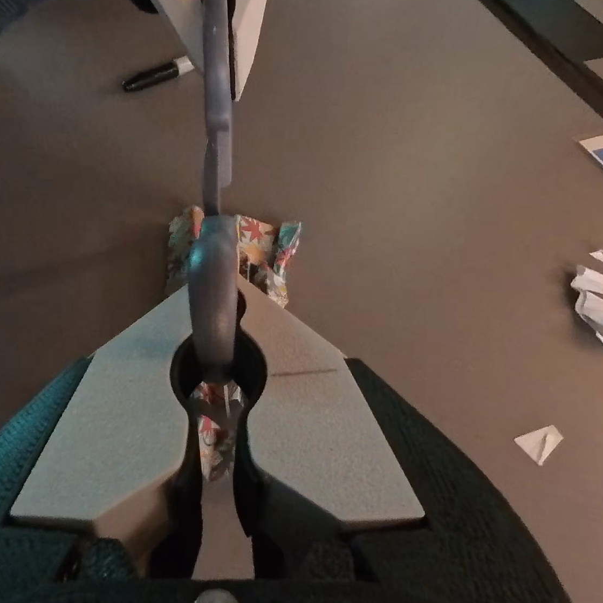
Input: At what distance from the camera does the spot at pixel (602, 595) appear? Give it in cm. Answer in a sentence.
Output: In camera coordinates, the spot at pixel (602, 595) has a depth of 24.9cm.
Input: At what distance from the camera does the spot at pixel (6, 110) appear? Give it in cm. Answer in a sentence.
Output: In camera coordinates, the spot at pixel (6, 110) has a depth of 30.6cm.
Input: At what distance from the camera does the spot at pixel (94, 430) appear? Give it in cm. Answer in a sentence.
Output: In camera coordinates, the spot at pixel (94, 430) has a depth of 7.2cm.
